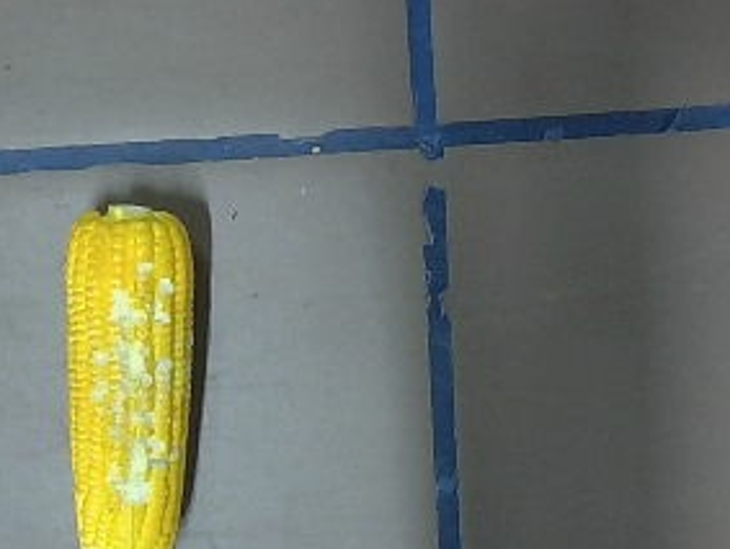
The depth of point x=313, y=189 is 507 mm.
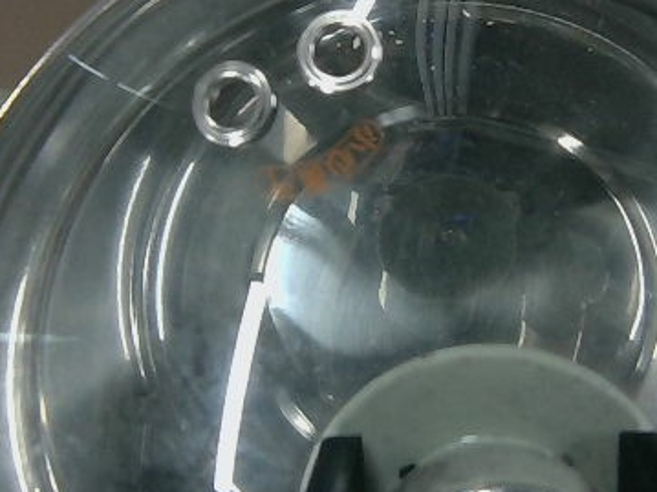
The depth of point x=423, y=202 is 217 mm.
